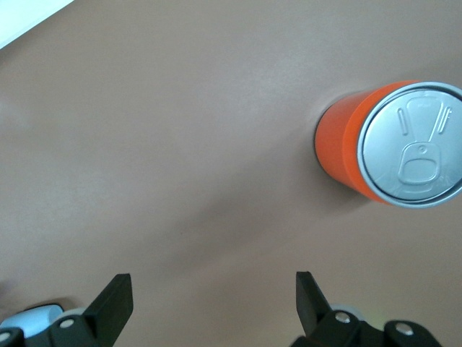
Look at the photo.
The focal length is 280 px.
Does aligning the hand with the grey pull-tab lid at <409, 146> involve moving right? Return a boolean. True
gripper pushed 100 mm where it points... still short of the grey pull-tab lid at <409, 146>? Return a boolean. True
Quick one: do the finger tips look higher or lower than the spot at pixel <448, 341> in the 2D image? Higher
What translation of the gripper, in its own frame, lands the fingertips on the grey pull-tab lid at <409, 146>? 250 mm to the right; 73 mm up; 215 mm forward
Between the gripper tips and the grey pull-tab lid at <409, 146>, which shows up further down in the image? The gripper tips
